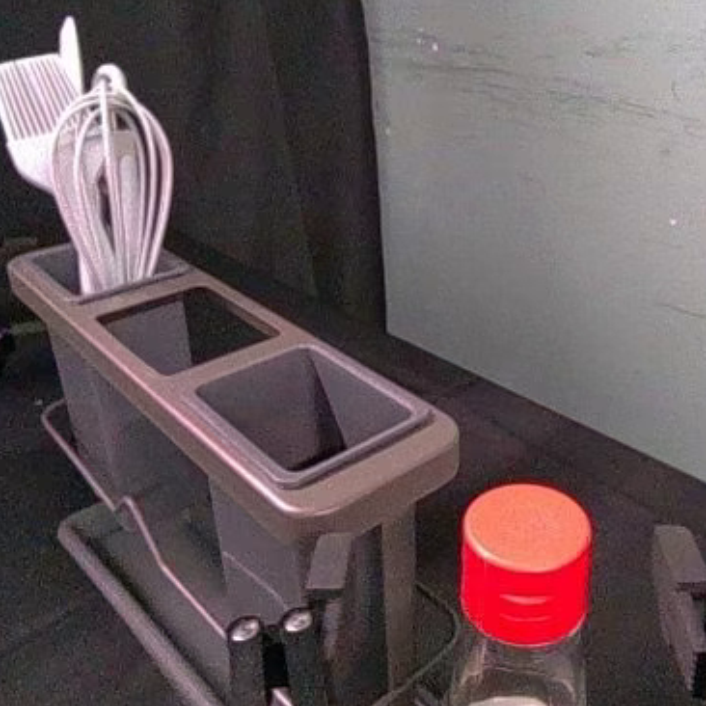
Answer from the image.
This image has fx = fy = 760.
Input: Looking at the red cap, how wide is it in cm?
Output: 2.9 cm
